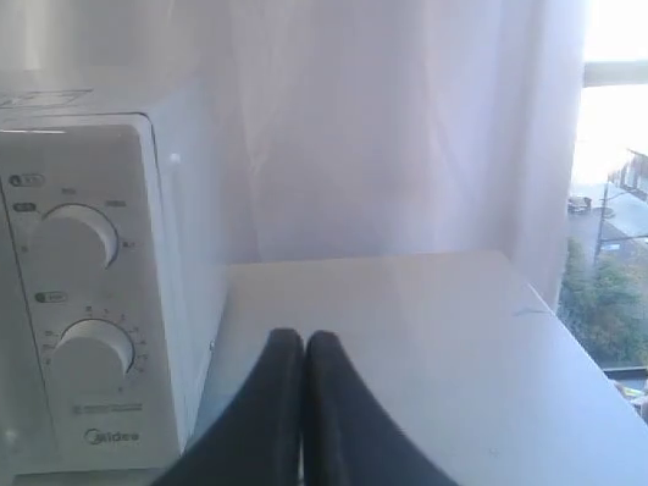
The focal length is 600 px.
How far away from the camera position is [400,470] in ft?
0.24

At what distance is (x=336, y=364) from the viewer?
102 mm

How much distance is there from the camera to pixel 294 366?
99mm

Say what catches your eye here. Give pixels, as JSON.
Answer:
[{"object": "white curtain", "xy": [402, 95]}, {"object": "bright window", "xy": [640, 193]}]

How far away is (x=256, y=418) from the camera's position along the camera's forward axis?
0.08m

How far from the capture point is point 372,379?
0.45 metres

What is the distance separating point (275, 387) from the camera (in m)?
0.09

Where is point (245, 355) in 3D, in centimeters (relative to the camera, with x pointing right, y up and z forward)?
(-6.3, -9.1, 48.8)

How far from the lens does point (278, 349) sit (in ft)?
0.35

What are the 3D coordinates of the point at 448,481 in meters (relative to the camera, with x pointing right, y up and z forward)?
(0.015, -0.028, 0.073)

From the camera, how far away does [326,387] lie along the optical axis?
0.307ft
